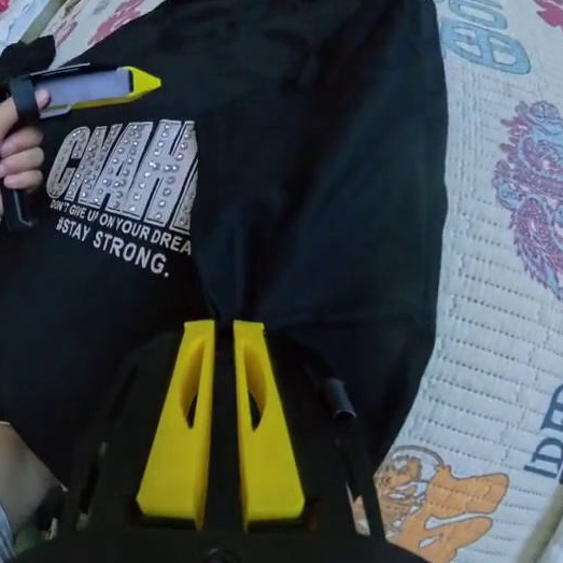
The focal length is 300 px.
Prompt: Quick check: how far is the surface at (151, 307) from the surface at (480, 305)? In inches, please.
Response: 9.8 inches

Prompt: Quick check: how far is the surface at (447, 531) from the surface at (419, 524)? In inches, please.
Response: 0.9 inches

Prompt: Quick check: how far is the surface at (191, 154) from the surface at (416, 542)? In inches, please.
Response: 14.3 inches

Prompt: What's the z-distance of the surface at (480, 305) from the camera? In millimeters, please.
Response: 177 millimeters

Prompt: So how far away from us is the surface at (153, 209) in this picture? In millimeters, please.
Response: 259 millimeters

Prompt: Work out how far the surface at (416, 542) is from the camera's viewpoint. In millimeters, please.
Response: 156 millimeters

